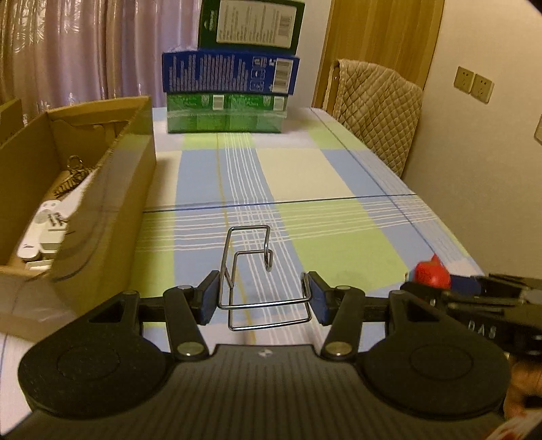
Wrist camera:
what is distance of point (254, 322) to the camera
A rough figure will do.
Around 233 mm.
Range to point (120, 254)? A rough figure will do.
Point (120, 254) sits about 222 mm away.
Checking: how far is point (194, 404) from my camera right now? A rough figure will do.
Its depth is about 41 mm.
How much farther than point (118, 305) is point (71, 76) from the camera? A rough figure will do.
Point (71, 76) is farther by 933 mm.
